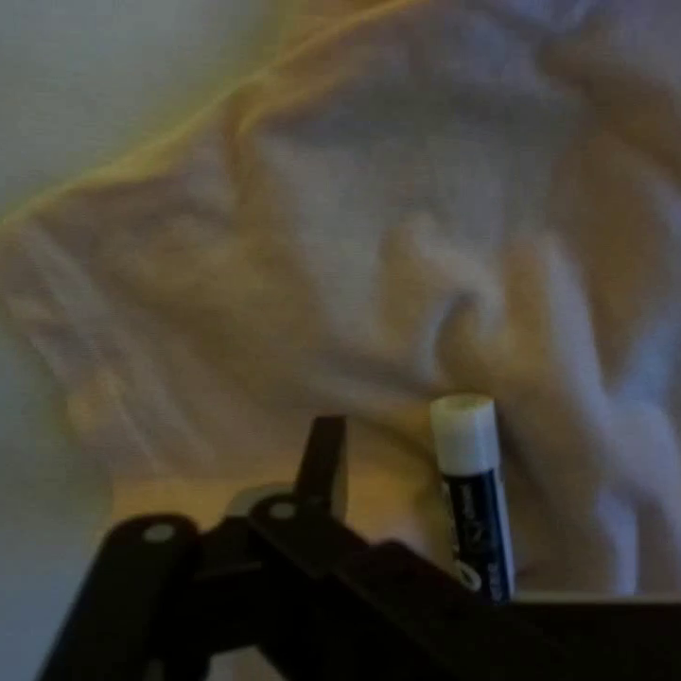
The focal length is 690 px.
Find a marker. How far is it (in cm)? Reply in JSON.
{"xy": [476, 520], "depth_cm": 21.2}
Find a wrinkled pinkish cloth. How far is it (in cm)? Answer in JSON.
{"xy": [646, 285], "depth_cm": 19.2}
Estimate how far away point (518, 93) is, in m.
0.187
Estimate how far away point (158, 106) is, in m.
0.209
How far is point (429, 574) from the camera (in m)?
0.092
